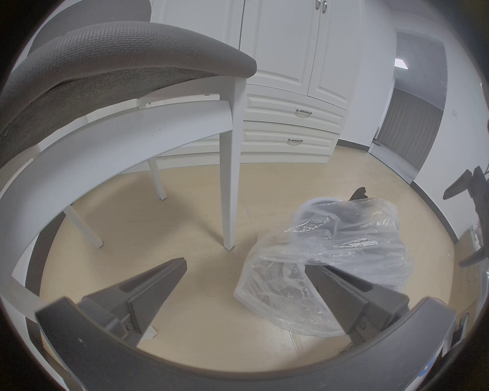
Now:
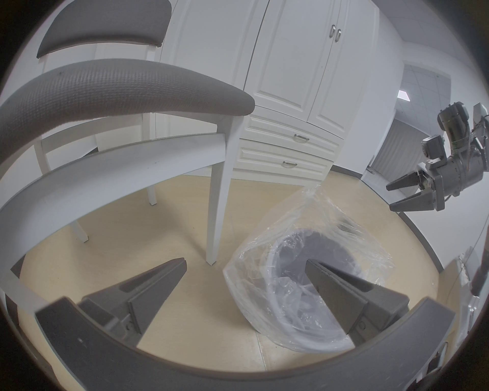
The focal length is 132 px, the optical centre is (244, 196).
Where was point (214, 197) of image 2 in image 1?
[225, 173]
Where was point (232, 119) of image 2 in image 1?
[234, 84]
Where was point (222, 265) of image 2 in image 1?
[240, 249]
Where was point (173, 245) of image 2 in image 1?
[188, 235]
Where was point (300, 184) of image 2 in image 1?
[308, 161]
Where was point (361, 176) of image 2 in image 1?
[368, 148]
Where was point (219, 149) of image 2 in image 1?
[225, 116]
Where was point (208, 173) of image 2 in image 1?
[214, 159]
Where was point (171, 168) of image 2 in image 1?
[177, 136]
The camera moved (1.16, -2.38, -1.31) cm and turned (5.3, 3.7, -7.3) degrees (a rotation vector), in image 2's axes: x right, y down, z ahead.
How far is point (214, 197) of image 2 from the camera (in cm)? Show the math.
Same point in image 1: (225, 173)
Lens distortion: small
Corrected for the turn = (225, 173) rotated by (-5.3, -3.7, 7.3) degrees = (219, 182)
Disparity in y = 182 − 197 = -15 px
Pixels from centre = 182 − 196 = -14 px
Depth = (focal length × move down − pixels from centre × move ahead) ÷ disparity = (132 × (-2.38) − (-14) × (-1.31)) ÷ (-15) = (-314.16 − 18.34) ÷ (-15) = -332.5 ÷ (-15) = 22.2 cm
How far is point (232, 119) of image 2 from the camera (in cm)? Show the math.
Same point in image 1: (234, 84)
Lens distortion: too large to triangulate
Depth by eye ≈ 15.2 cm
